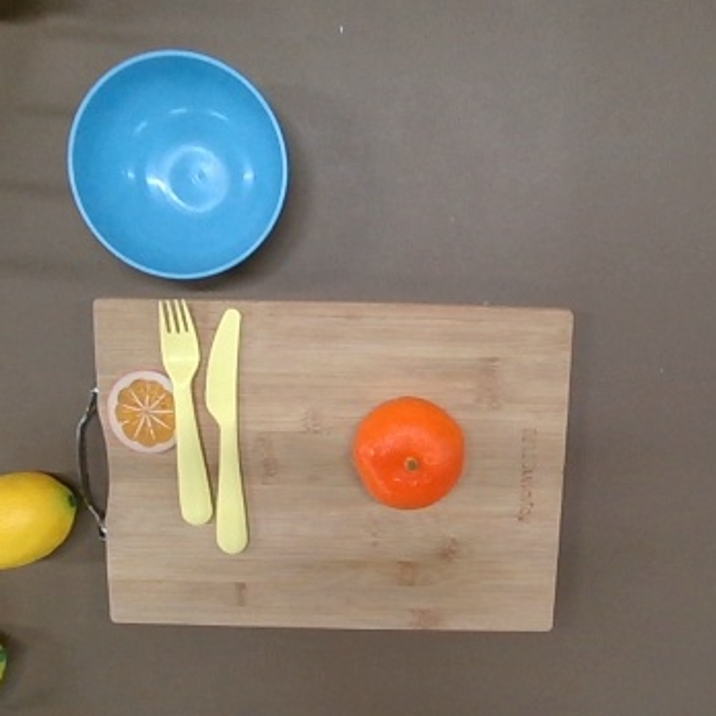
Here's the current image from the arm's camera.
Query: Looking at this photo, what's the depth of the orange located at (407, 450)?
Result: Approx. 0.511 meters.
Query: How far should the jaws open to grab the orange located at (407, 450)?
Result: Approx. 0.071 meters.
Query: how far is the cutting board located at (335, 560) from the orange located at (407, 450) in real life
Result: Approx. 0.122 meters.
